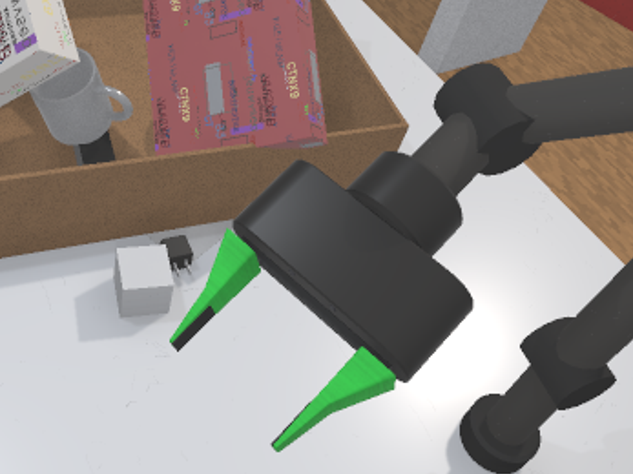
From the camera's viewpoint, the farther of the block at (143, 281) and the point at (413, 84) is the point at (413, 84).
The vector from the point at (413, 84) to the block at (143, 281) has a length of 55.9 cm.
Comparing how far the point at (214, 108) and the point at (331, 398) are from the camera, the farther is the point at (214, 108).
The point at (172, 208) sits 84.0 cm from the camera.
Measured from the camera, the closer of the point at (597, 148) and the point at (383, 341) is the point at (383, 341).
